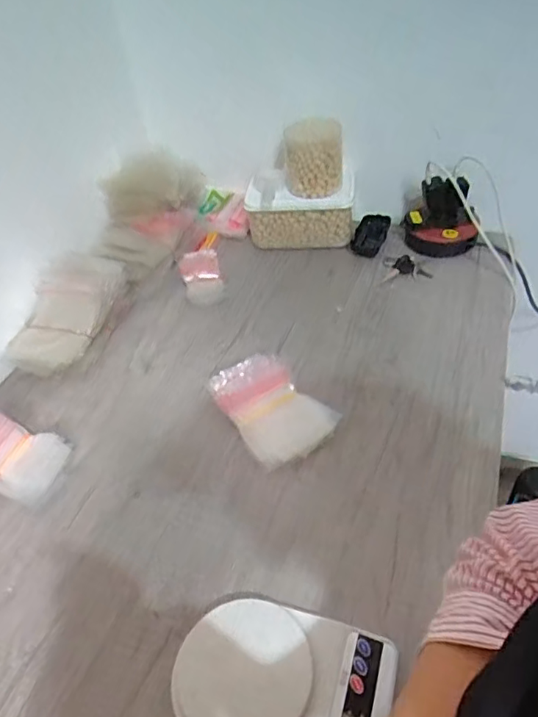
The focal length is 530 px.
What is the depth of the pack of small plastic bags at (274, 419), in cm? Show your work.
Endpoints: (228, 367), (310, 453)
Physical size ≈ 14.9 cm
Size in the image = √((310 - 228)² + (453 - 367)²) = 119 px
Distance = focal length · physical size / size in the image = 530 · 14.9 / 119 = 66.4 cm
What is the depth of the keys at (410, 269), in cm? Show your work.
Endpoints: (383, 278), (432, 275)
Physical size ≈ 8.0 cm
Size in the image = √((432 - 383)² + (278 - 275)²) = 49 px
Distance = focal length · physical size / size in the image = 530 · 8.0 / 49 = 86.5 cm
